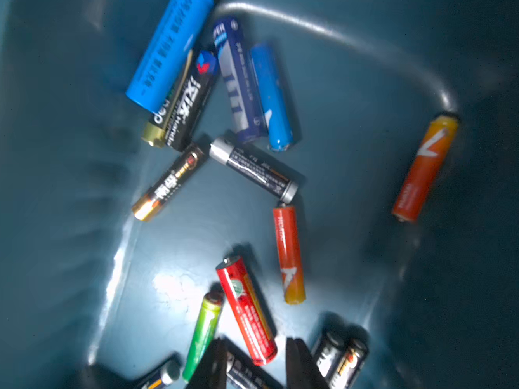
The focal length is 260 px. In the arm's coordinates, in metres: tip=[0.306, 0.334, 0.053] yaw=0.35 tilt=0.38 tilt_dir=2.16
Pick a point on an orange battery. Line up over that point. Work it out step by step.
Orange battery: pixel (445, 125)
Spot straight below the gripper: (259, 318)
Error right in the image: about 0.077 m
Error up in the image: about 0.082 m
Image right, in the arm's axes = (cos(yaw), sin(yaw)) = (cos(0.35), sin(0.35)) = (0.939, 0.343)
Image up, in the arm's axes = (-sin(yaw), cos(yaw)) = (-0.343, 0.939)
Move = error right * image right + error up * image up = 0.077 * (0.939, 0.343) + 0.082 * (-0.343, 0.939) = (0.044, 0.103) m
Goal = tip + move = (0.306, 0.334) + (0.044, 0.103) = (0.350, 0.437) m
Length of the move = sqrt(0.044^2 + 0.103^2) = 0.112 m
Lined up already (within 0.02 m)? 0.112 >= 0.02, so no
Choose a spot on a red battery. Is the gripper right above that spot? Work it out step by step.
Red battery: pixel (238, 287)
Spot straight below the gripper: (259, 318)
Error right in the image: about -0.010 m
Error up in the image: about 0.014 m
Image right, in the arm's axes = (cos(yaw), sin(yaw)) = (cos(0.35), sin(0.35)) = (0.939, 0.343)
Image up, in the arm's axes = (-sin(yaw), cos(yaw)) = (-0.343, 0.939)
Move = error right * image right + error up * image up = -0.010 * (0.939, 0.343) + 0.014 * (-0.343, 0.939) = (-0.014, 0.010) m
Goal = tip + move = (0.306, 0.334) + (-0.014, 0.010) = (0.292, 0.344) m
Length of the move = sqrt((-0.014)^2 + 0.010^2) = 0.017 m
Lined up (within 0.02 m)? 0.017 < 0.02, so yes
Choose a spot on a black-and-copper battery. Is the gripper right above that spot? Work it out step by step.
Black-and-copper battery: pixel (150, 204)
Spot straight below the gripper: (259, 318)
Error right in the image: about -0.051 m
Error up in the image: about 0.049 m
Image right, in the arm's axes = (cos(yaw), sin(yaw)) = (cos(0.35), sin(0.35)) = (0.939, 0.343)
Image up, in the arm's axes = (-sin(yaw), cos(yaw)) = (-0.343, 0.939)
Move = error right * image right + error up * image up = -0.051 * (0.939, 0.343) + 0.049 * (-0.343, 0.939) = (-0.065, 0.029) m
Goal = tip + move = (0.306, 0.334) + (-0.065, 0.029) = (0.241, 0.363) m
Length of the move = sqrt((-0.065)^2 + 0.029^2) = 0.071 m
Lined up (within 0.02 m)? 0.071 >= 0.02, so no
